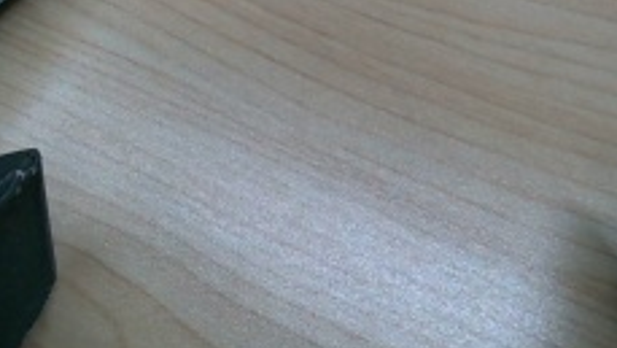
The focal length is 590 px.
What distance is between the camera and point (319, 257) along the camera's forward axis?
0.329 feet

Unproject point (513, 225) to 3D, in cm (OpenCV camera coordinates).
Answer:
(3.5, 0.9, 10.4)

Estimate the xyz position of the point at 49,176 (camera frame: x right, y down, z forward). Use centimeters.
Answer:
(-4.7, 0.0, 10.5)

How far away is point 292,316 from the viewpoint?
0.097 metres

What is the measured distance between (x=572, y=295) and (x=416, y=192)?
0.099ft

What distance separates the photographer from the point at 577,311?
0.323 ft

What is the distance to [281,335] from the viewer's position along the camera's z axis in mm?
95

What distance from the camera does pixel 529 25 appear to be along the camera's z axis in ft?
0.394

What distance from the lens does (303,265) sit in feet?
0.327

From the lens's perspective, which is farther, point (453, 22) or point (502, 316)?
point (453, 22)

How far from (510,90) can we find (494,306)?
0.042m

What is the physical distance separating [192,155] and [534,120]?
64 mm

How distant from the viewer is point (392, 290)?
0.099 meters

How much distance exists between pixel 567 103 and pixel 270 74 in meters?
0.057

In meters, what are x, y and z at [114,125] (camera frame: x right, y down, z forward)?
(-0.037, -0.009, 0.109)

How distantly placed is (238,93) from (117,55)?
26 mm

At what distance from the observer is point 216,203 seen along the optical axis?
0.339ft

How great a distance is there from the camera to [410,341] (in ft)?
0.314
